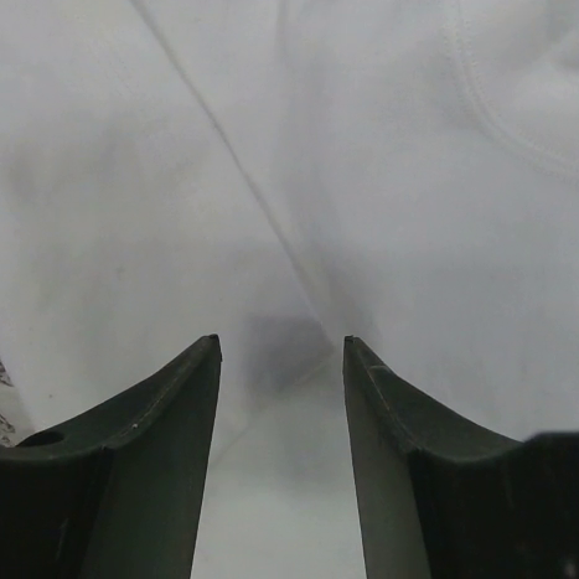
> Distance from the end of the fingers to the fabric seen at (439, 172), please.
3.1 inches.
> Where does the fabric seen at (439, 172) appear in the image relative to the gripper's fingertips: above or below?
Above.
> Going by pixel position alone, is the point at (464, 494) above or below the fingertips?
Below.
